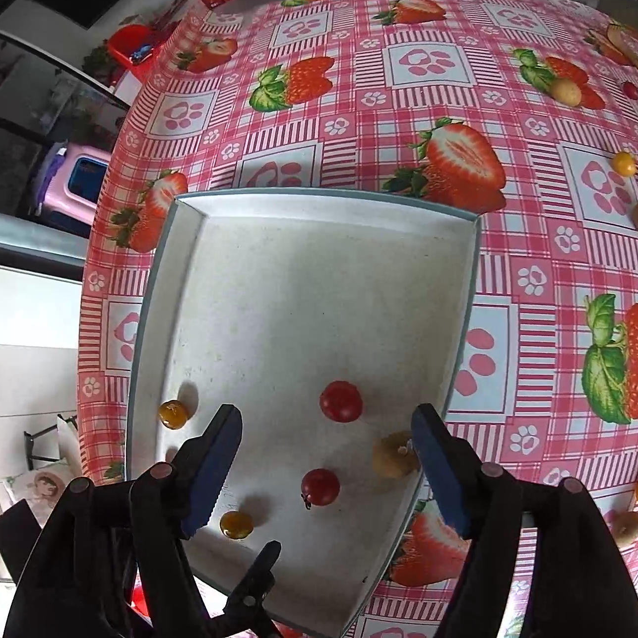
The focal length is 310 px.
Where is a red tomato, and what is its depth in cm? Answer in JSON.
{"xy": [339, 401], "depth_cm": 15.8}
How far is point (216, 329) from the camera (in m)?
0.211
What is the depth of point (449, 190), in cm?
16.8
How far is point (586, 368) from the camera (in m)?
0.134
